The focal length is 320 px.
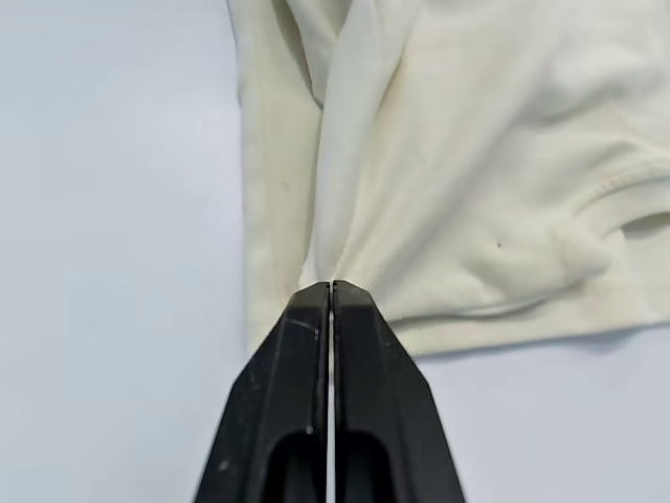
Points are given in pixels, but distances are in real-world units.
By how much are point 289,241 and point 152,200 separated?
2.09 inches

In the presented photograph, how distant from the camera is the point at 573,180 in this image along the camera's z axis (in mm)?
138

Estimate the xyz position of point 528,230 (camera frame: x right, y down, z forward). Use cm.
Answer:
(7.8, -1.6, 12.8)

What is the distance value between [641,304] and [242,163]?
0.580ft

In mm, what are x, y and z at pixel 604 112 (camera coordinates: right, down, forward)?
(127, -73, 147)

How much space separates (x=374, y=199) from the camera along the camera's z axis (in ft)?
0.380

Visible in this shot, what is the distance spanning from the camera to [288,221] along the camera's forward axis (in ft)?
0.402

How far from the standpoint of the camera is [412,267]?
0.118 m

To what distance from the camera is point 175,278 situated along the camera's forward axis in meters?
0.116

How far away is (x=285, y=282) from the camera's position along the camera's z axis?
117 mm

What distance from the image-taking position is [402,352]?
6.6cm

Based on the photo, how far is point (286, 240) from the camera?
4.75 inches

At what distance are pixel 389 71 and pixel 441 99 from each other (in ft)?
0.075

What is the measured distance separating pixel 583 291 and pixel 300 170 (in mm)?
126

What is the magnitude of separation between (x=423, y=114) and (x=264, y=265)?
0.276 feet

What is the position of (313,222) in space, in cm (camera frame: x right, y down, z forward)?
(-0.7, -1.7, 11.6)

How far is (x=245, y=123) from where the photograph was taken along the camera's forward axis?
12.9cm

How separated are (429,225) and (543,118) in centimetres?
7.9
